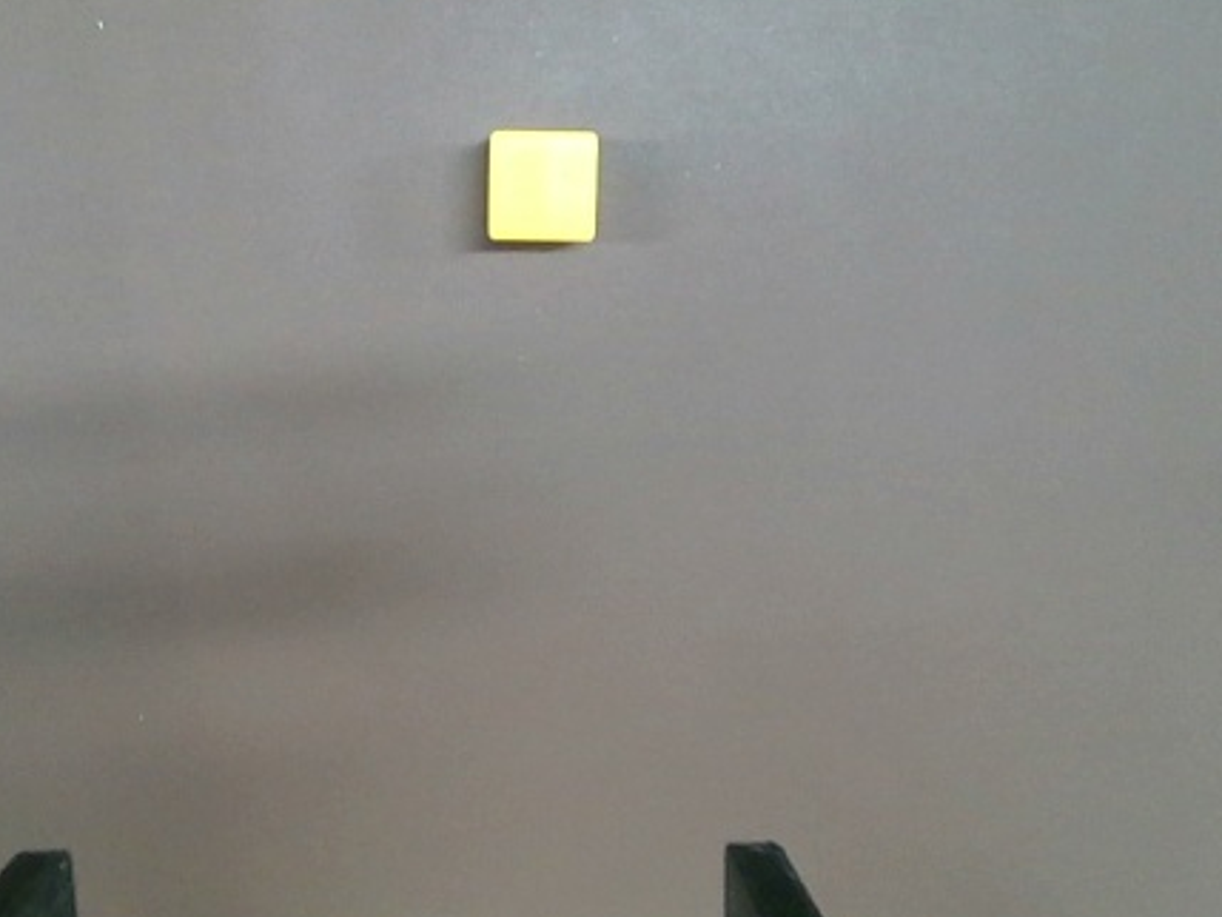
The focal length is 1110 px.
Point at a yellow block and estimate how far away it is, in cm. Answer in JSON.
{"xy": [545, 172], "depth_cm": 51.5}
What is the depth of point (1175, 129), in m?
0.548
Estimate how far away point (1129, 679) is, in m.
0.618
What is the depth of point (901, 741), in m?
0.629
